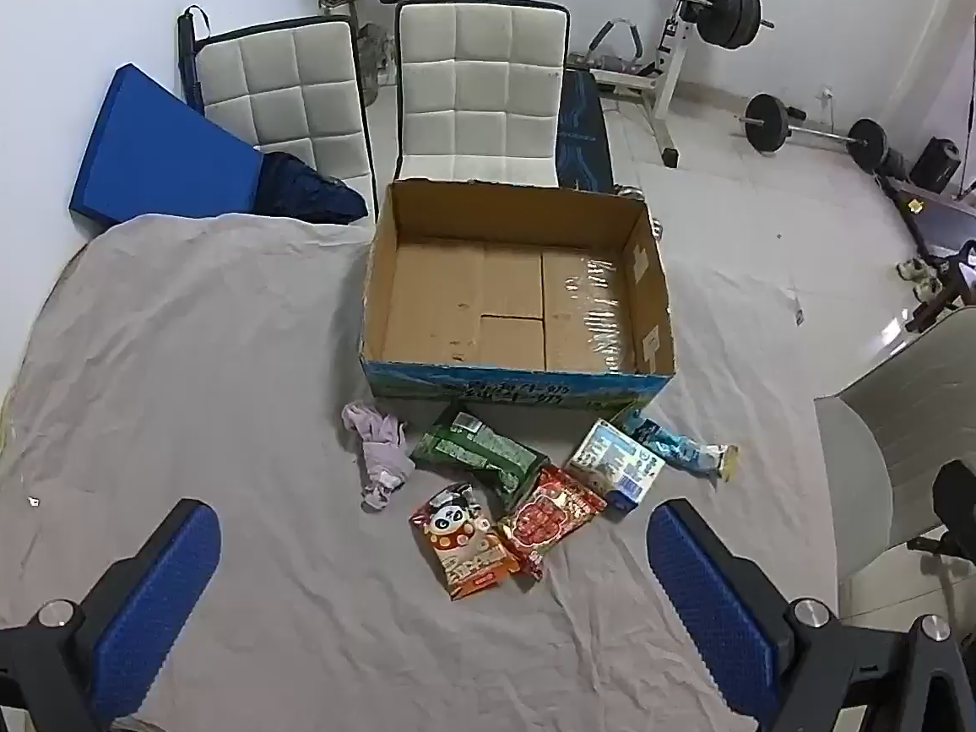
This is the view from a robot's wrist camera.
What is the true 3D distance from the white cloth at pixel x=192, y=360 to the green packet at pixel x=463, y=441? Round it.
About 36 centimetres

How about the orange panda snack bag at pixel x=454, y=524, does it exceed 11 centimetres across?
No

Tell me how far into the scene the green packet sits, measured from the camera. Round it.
About 54 centimetres

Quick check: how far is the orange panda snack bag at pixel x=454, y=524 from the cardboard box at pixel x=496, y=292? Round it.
About 29 centimetres

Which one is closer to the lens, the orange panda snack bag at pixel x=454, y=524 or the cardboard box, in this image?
The orange panda snack bag

